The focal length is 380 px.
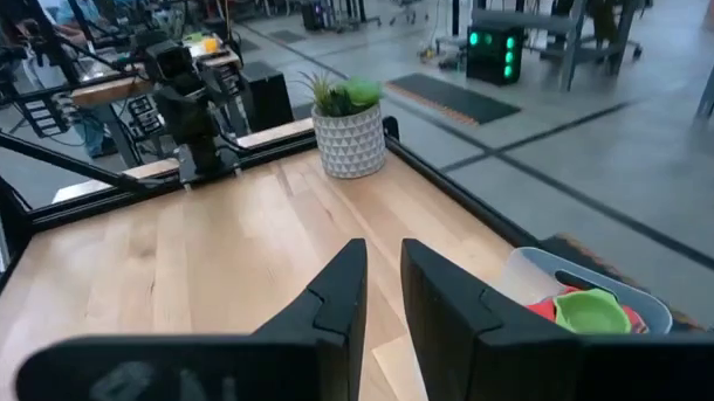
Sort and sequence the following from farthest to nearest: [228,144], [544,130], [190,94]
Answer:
1. [544,130]
2. [228,144]
3. [190,94]

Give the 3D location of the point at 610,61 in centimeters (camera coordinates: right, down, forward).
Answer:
(187.6, -103.2, 282.8)

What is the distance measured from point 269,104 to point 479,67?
174.7cm

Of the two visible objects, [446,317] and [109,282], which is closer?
[446,317]

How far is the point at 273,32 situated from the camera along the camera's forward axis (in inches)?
208.82

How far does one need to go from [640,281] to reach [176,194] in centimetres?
150.2

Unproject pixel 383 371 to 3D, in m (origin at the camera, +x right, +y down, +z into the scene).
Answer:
(0.027, 0.176, 0.395)

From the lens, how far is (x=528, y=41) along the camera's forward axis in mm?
2961

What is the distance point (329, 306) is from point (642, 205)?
201.5cm

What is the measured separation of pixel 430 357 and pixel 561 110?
282.9 cm

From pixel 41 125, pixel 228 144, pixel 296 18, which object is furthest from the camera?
pixel 296 18

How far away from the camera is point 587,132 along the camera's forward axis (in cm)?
223.4

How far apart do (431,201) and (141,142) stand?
1642 millimetres

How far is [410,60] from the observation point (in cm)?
381.1

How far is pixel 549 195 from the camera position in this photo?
5.900 feet

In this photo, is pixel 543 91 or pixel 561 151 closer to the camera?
pixel 561 151

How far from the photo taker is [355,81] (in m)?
0.688

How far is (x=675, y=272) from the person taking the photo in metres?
1.347

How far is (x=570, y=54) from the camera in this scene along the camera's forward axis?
2.569 metres

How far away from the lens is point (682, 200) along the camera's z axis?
1.645 metres

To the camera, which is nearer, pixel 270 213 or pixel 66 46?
pixel 270 213

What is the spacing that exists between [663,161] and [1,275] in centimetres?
247.9

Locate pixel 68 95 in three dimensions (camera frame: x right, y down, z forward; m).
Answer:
(-1.313, -0.479, 1.697)
